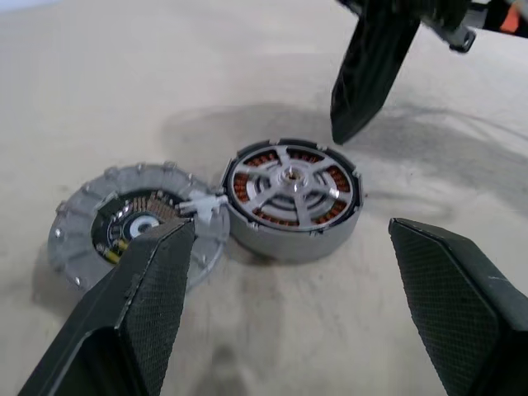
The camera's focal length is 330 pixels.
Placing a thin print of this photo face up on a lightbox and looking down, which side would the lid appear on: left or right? left
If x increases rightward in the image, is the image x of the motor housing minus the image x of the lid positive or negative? positive
